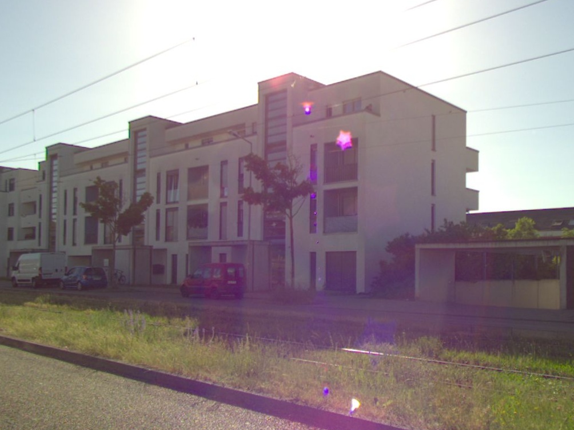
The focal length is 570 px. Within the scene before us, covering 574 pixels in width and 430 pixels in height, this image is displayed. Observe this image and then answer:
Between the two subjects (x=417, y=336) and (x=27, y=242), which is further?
(x=27, y=242)

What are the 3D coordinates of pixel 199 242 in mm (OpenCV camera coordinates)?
(-5405, 1684, 35530)

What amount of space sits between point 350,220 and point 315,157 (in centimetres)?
436

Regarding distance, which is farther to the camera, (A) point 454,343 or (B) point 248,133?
(B) point 248,133

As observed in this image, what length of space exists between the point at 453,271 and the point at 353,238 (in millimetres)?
6231

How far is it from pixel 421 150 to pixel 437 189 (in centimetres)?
294

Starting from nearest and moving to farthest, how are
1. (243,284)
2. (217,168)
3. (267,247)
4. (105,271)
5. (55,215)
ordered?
(243,284)
(267,247)
(217,168)
(105,271)
(55,215)

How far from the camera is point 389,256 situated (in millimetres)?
32425

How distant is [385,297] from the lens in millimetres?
27142

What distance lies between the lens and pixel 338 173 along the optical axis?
3250 cm

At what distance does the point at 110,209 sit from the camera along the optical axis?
35161mm

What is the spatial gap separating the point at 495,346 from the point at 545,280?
2729cm

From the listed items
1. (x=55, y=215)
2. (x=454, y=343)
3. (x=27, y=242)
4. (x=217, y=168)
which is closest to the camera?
(x=454, y=343)

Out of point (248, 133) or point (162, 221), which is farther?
point (162, 221)

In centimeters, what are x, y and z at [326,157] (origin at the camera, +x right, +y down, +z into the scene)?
(232, -324, 3348)

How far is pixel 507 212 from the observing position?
7854 centimetres

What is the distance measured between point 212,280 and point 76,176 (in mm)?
31903

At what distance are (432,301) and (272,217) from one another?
48.0ft

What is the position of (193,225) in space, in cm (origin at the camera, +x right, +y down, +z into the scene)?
(-668, 75, 4133)

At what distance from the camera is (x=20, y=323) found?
36.6 feet

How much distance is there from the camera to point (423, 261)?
83.6ft

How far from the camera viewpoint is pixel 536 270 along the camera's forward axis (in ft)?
109

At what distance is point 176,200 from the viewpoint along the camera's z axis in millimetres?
43426
